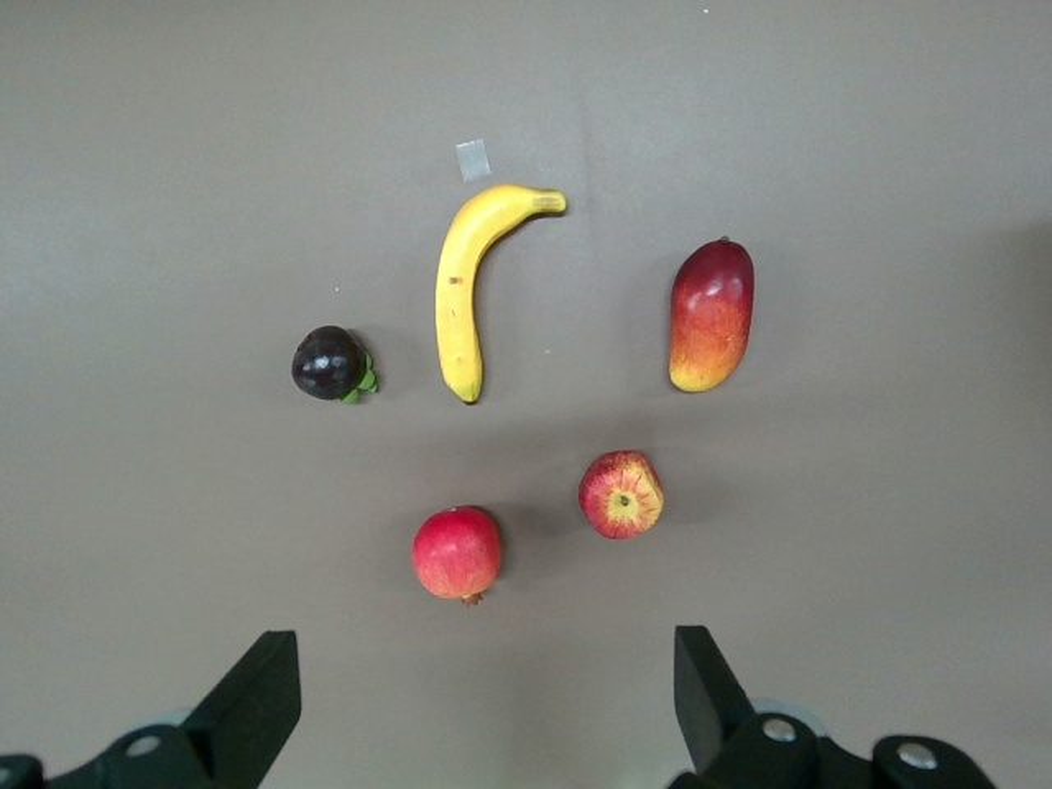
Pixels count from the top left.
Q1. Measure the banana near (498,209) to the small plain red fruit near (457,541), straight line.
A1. 27 cm

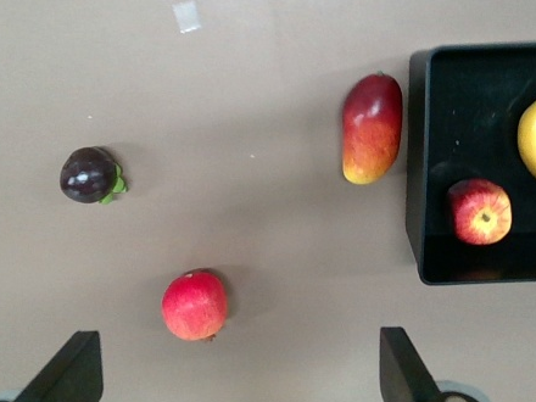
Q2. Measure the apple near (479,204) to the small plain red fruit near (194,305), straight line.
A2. 34 cm

